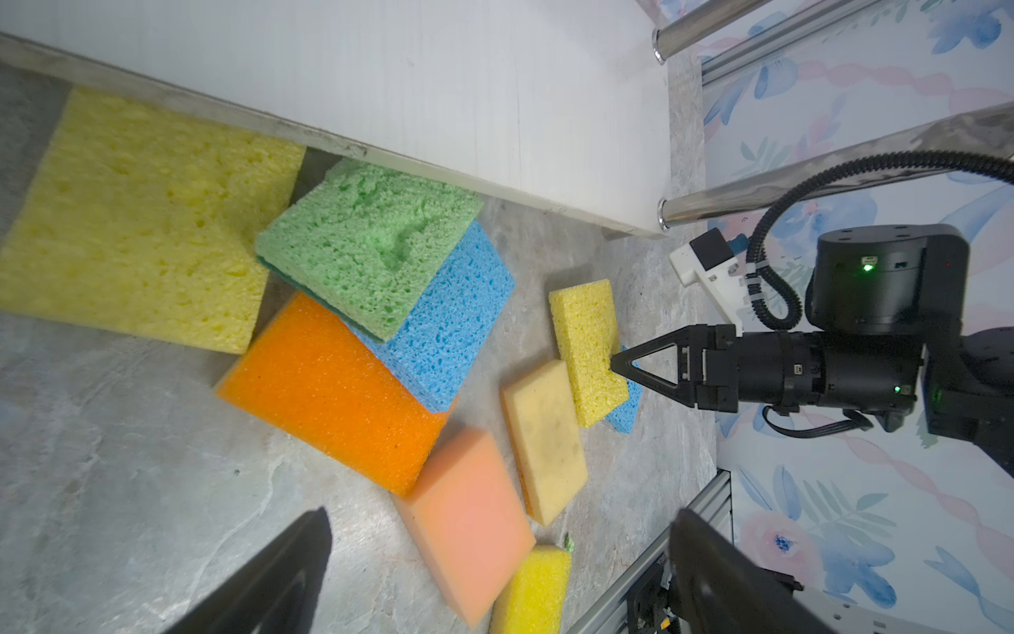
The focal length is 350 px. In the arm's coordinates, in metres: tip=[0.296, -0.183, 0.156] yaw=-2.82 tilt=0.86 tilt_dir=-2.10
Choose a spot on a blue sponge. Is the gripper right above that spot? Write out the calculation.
Blue sponge: at (428, 355)
Where the gripper would land: (337, 440)
Gap right in the picture ≈ 0.044 m
Gap up in the picture ≈ 0.041 m
Picture right, in the arm's axes = (cos(yaw), sin(yaw)) = (cos(-2.82), sin(-2.82)) = (-0.949, -0.316)
Picture up, in the arm's axes = (-sin(yaw), cos(yaw)) = (0.316, -0.949)
Move = gap right · picture right + gap up · picture up = 0.044 · (-0.949, -0.316) + 0.041 · (0.316, -0.949) = (-0.029, -0.053) m
Target = tip + move = (0.296, -0.183) + (-0.029, -0.053) = (0.267, -0.236) m
Length of the move = √((-0.029)² + (-0.053)²) = 0.060 m
Lined up (within 0.02 m)? 0.060 ≥ 0.02, so no
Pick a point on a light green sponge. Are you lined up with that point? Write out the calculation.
Light green sponge: at (360, 243)
Where the gripper would land: (337, 440)
Gap right in the picture ≈ 0.001 m
Gap up in the picture ≈ 0.094 m
Picture right, in the arm's axes = (cos(yaw), sin(yaw)) = (cos(-2.82), sin(-2.82)) = (-0.949, -0.316)
Picture up, in the arm's axes = (-sin(yaw), cos(yaw)) = (0.316, -0.949)
Move = gap right · picture right + gap up · picture up = 0.001 · (-0.949, -0.316) + 0.094 · (0.316, -0.949) = (0.029, -0.090) m
Target = tip + move = (0.296, -0.183) + (0.029, -0.090) = (0.325, -0.273) m
Length of the move = √(0.029² + (-0.090)²) = 0.095 m
Lined up (within 0.02 m)? 0.095 ≥ 0.02, so no
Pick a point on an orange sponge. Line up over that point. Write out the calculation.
Orange sponge: at (308, 379)
Where the gripper would land: (337, 440)
Gap right in the picture ≈ -0.015 m
Gap up in the picture ≈ 0.030 m
Picture right, in the arm's axes = (cos(yaw), sin(yaw)) = (cos(-2.82), sin(-2.82)) = (-0.949, -0.316)
Picture up, in the arm's axes = (-sin(yaw), cos(yaw)) = (0.316, -0.949)
Move = gap right · picture right + gap up · picture up = -0.015 · (-0.949, -0.316) + 0.030 · (0.316, -0.949) = (0.024, -0.024) m
Target = tip + move = (0.296, -0.183) + (0.024, -0.024) = (0.320, -0.207) m
Length of the move = √(0.024² + (-0.024)²) = 0.034 m
Lined up before the move (within 0.02 m)? 0.034 ≥ 0.02, so no
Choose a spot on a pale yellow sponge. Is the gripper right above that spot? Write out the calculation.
Pale yellow sponge: at (582, 309)
Where the gripper would land: (337, 440)
Gap right in the picture ≈ 0.223 m
Gap up in the picture ≈ 0.080 m
Picture right, in the arm's axes = (cos(yaw), sin(yaw)) = (cos(-2.82), sin(-2.82)) = (-0.949, -0.316)
Picture up, in the arm's axes = (-sin(yaw), cos(yaw)) = (0.316, -0.949)
Move = gap right · picture right + gap up · picture up = 0.223 · (-0.949, -0.316) + 0.080 · (0.316, -0.949) = (-0.186, -0.146) m
Target = tip + move = (0.296, -0.183) + (-0.186, -0.146) = (0.110, -0.329) m
Length of the move = √((-0.186)² + (-0.146)²) = 0.236 m
Lined up (within 0.02 m)? 0.236 ≥ 0.02, so no
